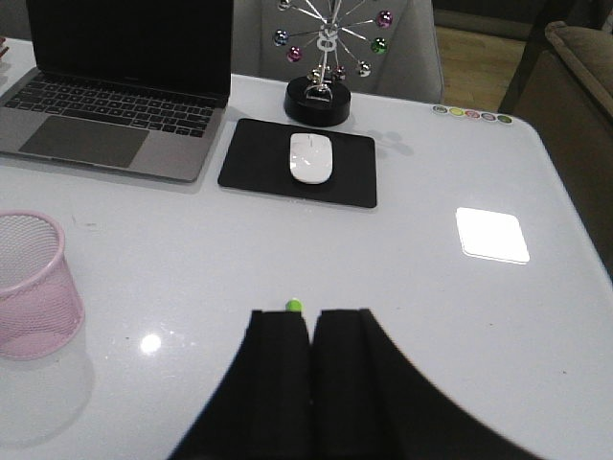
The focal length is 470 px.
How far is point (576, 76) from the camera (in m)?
1.327
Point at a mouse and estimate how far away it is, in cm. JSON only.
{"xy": [309, 149], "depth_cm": 64.2}
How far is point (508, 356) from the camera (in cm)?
46.9
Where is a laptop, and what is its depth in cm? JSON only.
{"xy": [126, 90], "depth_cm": 71.7}
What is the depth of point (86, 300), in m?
0.457
